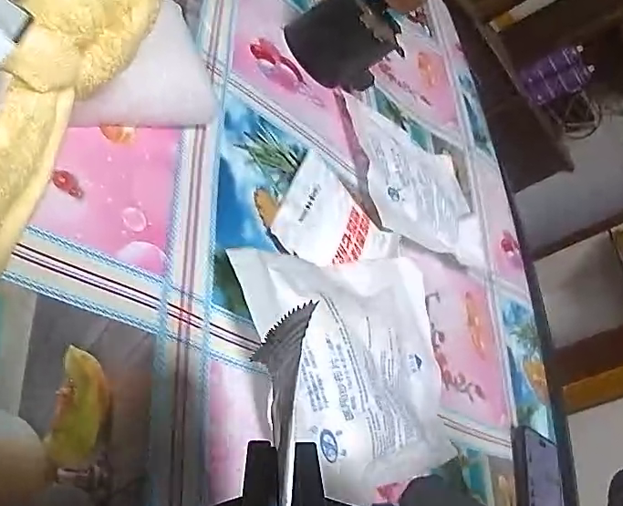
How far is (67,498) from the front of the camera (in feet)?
0.44

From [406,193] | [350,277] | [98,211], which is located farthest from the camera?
[406,193]

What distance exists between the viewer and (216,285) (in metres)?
0.22

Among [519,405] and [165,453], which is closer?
[165,453]

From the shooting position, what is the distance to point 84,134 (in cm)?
19.8

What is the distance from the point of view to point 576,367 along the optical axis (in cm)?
132.6

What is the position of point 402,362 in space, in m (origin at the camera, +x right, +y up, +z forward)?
(0.046, -0.054, 0.278)

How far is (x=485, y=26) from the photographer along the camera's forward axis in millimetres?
1457

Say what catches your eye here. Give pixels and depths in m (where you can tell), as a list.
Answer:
- small white pouch [329,210]: 0.294 m
- big white pouch [357,351]: 0.243 m
- thin white packet [284,369]

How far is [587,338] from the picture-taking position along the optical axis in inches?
52.24

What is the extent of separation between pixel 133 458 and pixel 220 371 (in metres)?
0.05

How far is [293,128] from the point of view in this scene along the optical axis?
0.32 meters

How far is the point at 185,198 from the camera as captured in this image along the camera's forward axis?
226 millimetres

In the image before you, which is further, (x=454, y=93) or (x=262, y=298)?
(x=454, y=93)

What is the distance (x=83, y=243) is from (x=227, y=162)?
0.10 metres

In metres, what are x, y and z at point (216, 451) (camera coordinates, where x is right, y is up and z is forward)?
(-0.032, -0.067, 0.182)

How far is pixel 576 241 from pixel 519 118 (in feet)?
1.36
